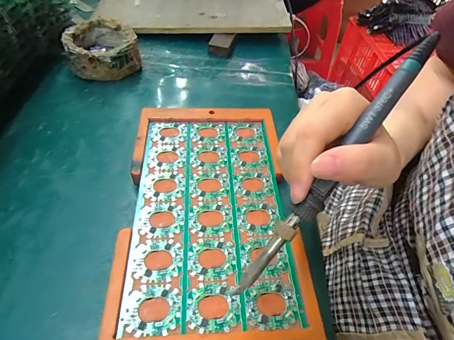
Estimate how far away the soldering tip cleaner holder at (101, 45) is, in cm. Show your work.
Endpoints: (64, 49), (139, 49)
Real size ≈ 9.5 cm
Size in the image = 139 - 64 = 75 px
Focal length ≈ 300 px
Distance = focal length · real size / size in the image = 300 · 9.5 / 75 = 38.0 cm
